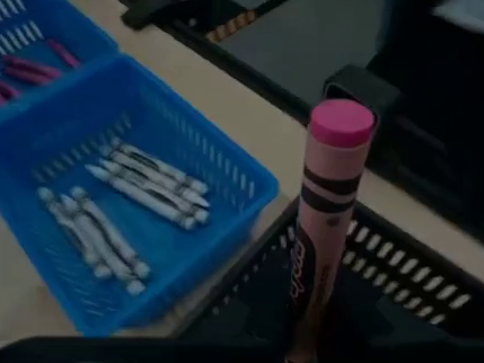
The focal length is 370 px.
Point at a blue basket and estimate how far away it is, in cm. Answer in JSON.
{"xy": [120, 98], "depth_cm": 25.5}
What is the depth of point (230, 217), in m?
0.24
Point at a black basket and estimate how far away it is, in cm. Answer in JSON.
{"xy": [393, 269], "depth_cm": 19.0}
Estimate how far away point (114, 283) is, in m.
0.21
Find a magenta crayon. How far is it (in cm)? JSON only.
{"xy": [343, 121], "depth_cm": 5.5}
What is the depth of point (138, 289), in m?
0.21
